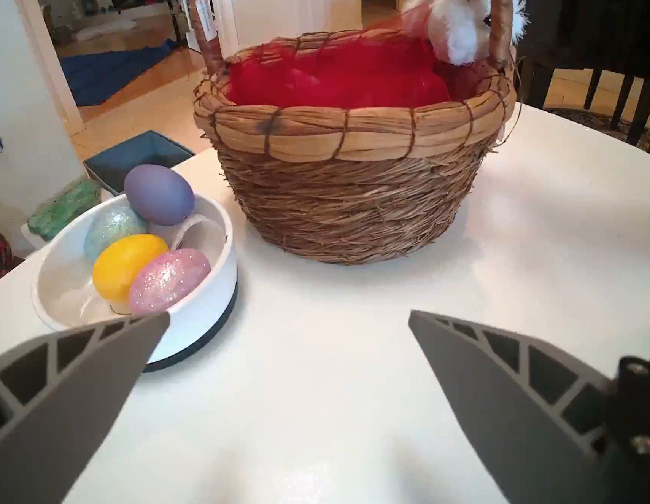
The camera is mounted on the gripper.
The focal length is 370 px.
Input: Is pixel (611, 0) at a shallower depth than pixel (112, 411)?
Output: Nope.
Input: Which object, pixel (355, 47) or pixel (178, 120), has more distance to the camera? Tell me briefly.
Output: I think pixel (178, 120).
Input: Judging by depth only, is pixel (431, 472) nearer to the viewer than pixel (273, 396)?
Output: Yep.
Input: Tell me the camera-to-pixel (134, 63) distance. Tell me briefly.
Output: I'd estimate 336.2 cm.
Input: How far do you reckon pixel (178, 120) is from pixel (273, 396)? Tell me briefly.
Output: Around 250.8 cm.
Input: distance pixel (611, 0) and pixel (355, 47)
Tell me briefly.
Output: Around 102.0 cm.
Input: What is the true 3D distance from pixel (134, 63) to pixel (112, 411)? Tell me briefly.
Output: Approximately 425.9 cm.
